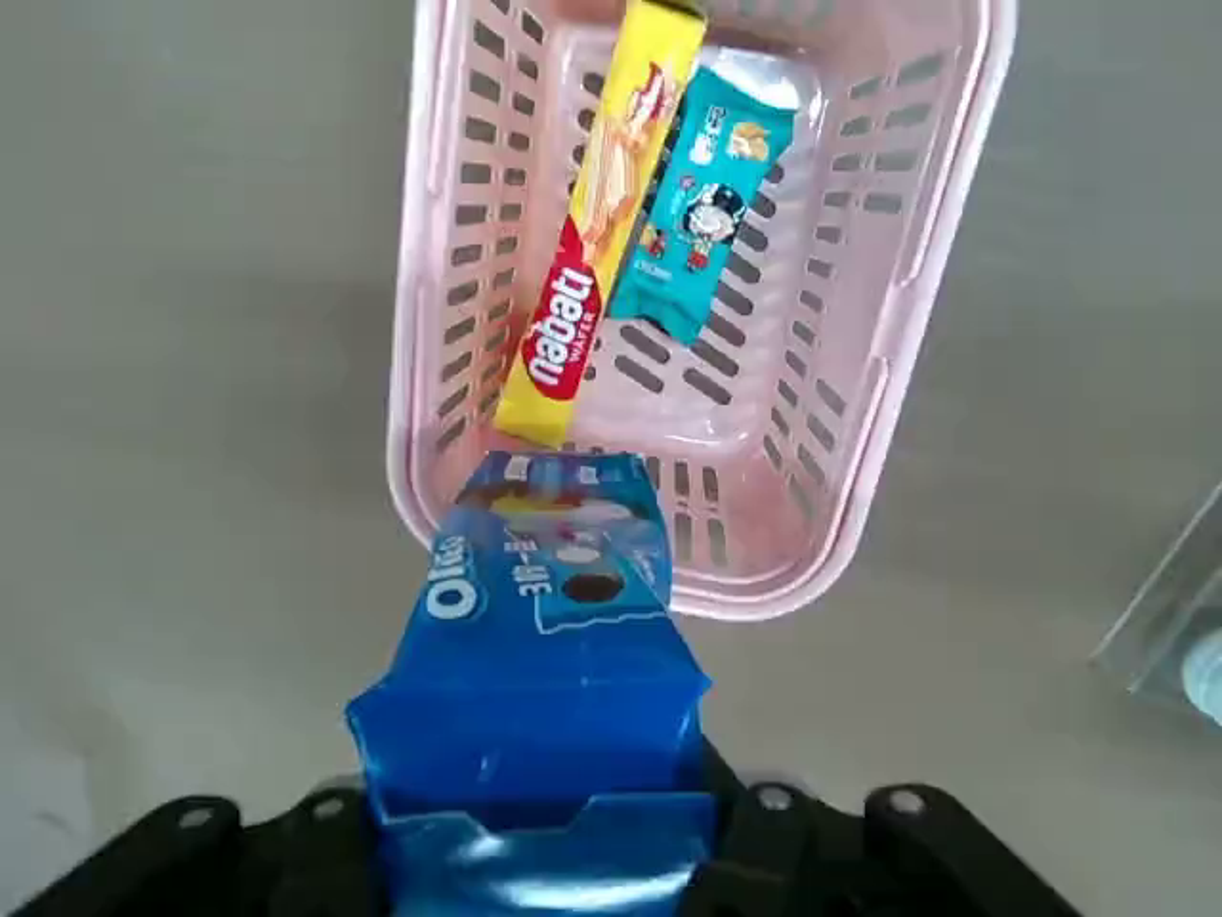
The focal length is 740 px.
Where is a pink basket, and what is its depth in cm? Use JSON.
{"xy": [760, 428], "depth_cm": 43.7}
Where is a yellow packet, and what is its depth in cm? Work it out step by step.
Pixel: (659, 33)
Opposite edges: (569, 210), (631, 230)
Size in the image = √((631 - 569)² + (230 - 210)²) = 65 px
Actual size ≈ 2.8 cm
Depth = focal length × actual size / size in the image = 740 × 2.8 / 65 = 31.9 cm
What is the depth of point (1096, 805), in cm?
53.2
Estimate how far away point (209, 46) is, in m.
0.393
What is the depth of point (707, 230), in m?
0.376
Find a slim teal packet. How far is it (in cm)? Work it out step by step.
Pixel: (732, 134)
Opposite edges: (660, 324), (747, 94)
Size in the image = √((747 - 660)² + (324 - 94)²) = 246 px
Actual size ≈ 12.1 cm
Depth = focal length × actual size / size in the image = 740 × 12.1 / 246 = 36.4 cm
